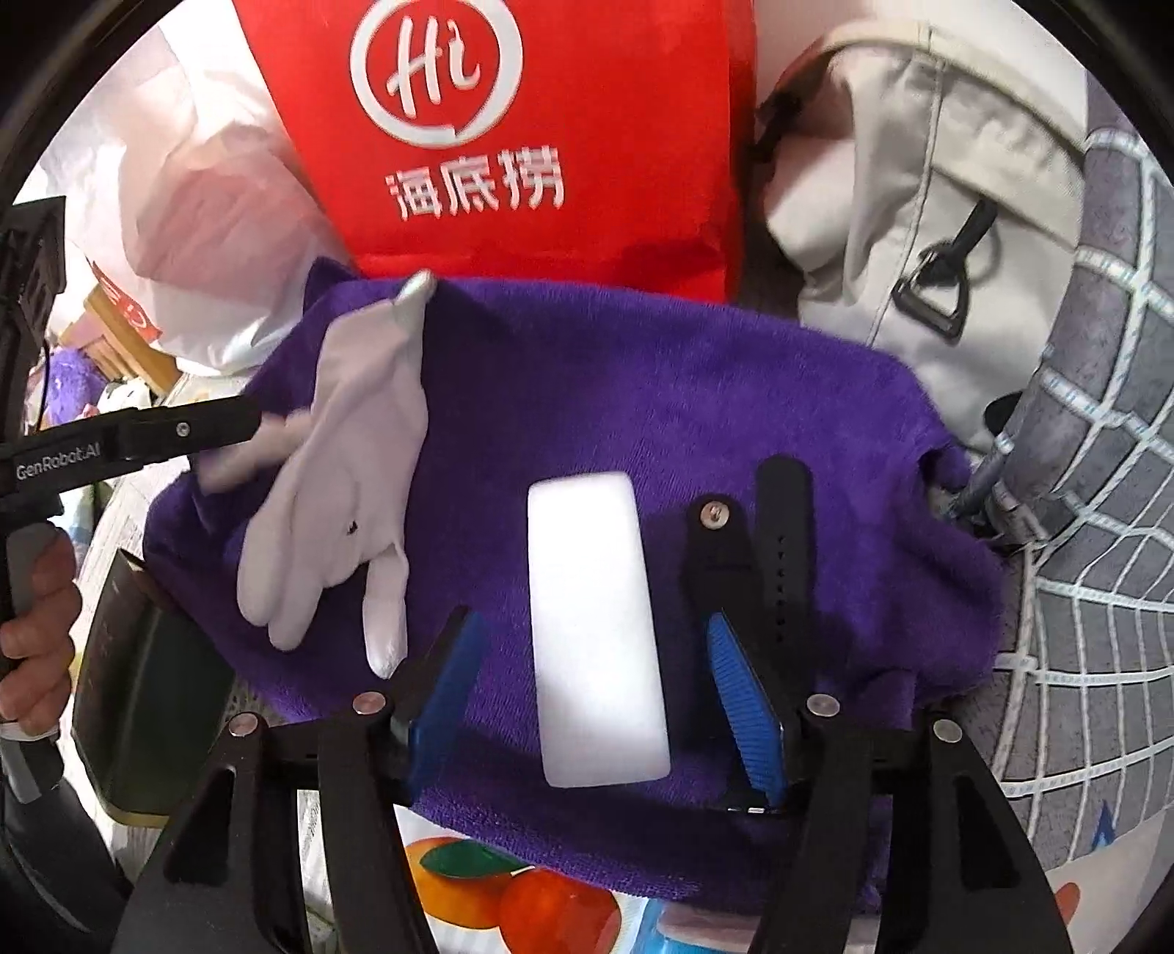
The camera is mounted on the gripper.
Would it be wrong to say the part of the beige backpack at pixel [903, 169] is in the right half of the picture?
no
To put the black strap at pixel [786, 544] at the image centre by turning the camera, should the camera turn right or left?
right
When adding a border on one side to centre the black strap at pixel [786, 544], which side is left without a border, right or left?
left
